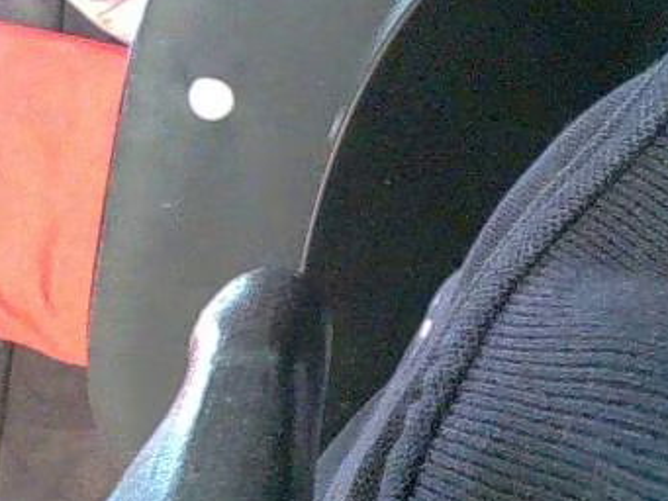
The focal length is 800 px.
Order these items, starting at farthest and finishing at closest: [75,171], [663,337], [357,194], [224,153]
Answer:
[75,171] > [224,153] > [357,194] > [663,337]

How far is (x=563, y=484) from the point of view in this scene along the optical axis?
7.5 centimetres

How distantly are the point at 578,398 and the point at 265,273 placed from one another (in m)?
0.037

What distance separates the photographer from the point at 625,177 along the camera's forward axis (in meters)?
0.095

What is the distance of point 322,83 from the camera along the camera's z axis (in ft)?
1.200

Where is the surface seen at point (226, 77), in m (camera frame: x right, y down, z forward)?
(-0.050, -0.081, 0.379)

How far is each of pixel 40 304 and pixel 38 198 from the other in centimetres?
12.0

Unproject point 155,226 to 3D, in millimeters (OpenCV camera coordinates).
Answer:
(-90, -13, 412)

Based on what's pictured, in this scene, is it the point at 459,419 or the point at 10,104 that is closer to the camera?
the point at 459,419

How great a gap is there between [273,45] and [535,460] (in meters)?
0.314

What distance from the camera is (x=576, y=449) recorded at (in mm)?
76

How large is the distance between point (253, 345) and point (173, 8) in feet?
1.084

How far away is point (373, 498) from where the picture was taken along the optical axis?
0.314 feet

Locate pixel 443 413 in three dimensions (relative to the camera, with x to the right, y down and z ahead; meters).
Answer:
(0.013, 0.019, 0.092)

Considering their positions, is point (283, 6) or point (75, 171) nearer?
point (283, 6)

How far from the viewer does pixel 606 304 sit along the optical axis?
0.286 ft

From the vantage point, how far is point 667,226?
3.61 inches

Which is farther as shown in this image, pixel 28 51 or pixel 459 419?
pixel 28 51

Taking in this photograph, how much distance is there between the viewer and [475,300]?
0.320 ft

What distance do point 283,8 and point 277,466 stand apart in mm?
322

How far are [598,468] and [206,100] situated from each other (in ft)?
1.103

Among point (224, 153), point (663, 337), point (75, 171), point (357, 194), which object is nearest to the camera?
point (663, 337)

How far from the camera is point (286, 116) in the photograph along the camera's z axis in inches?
14.76
